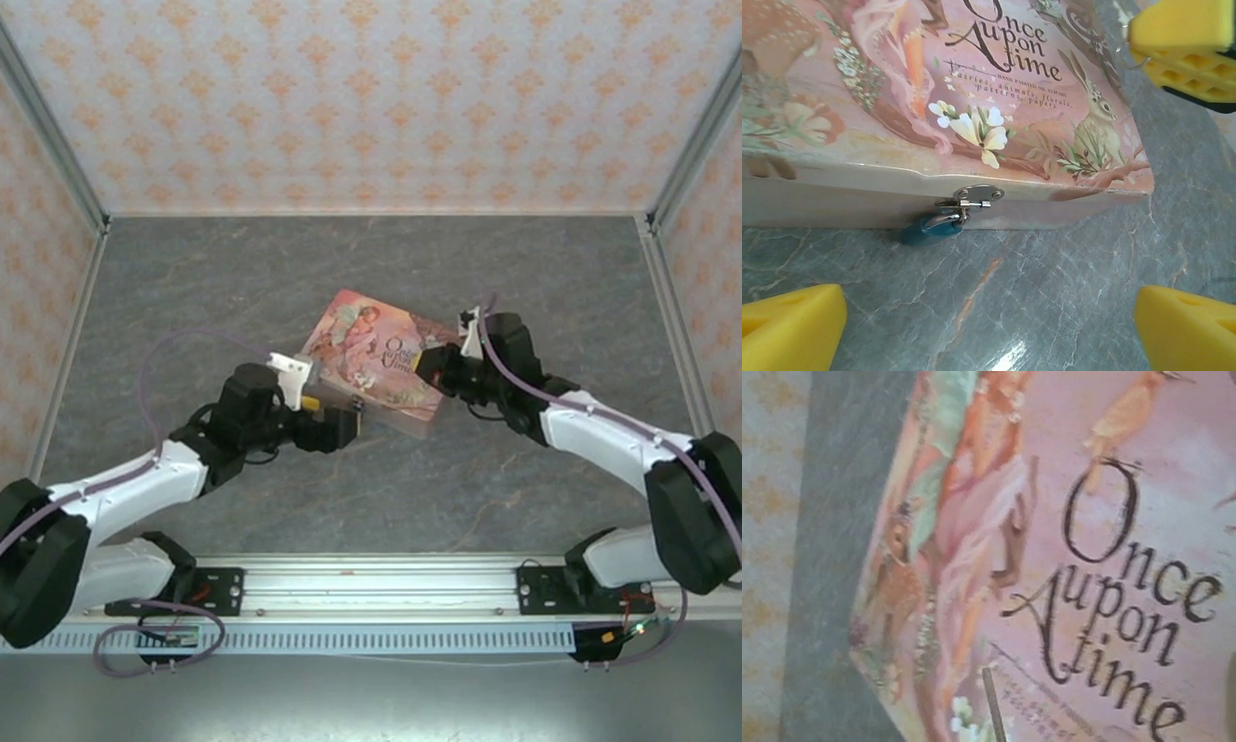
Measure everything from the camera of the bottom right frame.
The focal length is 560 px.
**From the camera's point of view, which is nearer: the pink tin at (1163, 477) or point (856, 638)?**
The pink tin at (1163, 477) is nearer the lens.

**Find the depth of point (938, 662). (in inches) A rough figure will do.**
Close to 8 in.

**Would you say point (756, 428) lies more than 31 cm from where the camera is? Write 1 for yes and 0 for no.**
1

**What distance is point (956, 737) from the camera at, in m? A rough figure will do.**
Point (956, 737) sits about 0.19 m away.

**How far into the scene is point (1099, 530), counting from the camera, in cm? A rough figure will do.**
I'd estimate 14 cm.

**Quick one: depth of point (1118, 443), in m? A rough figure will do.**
Roughly 0.14 m from the viewpoint.

